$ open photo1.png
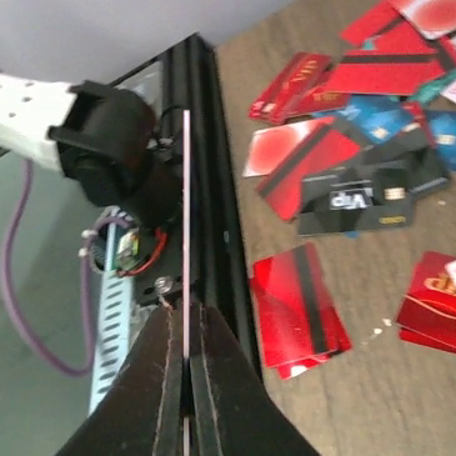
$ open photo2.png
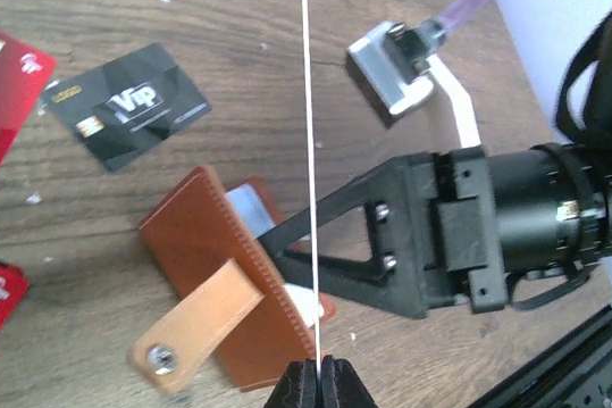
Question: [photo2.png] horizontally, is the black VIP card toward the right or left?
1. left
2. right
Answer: 1

